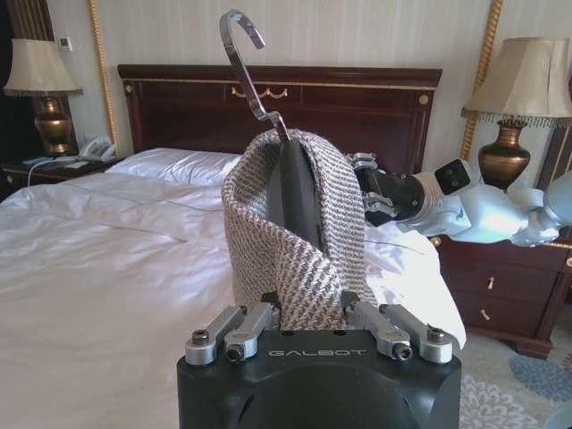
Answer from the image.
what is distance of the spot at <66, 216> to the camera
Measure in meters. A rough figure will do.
roughly 1.48 meters

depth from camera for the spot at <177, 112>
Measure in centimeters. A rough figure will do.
roughly 227 centimeters

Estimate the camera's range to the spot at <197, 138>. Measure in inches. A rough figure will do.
roughly 91 inches

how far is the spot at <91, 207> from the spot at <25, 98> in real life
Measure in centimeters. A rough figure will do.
roughly 247 centimeters

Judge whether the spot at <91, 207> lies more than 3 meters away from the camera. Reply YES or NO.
NO

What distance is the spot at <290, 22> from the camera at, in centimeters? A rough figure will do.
roughly 192 centimeters

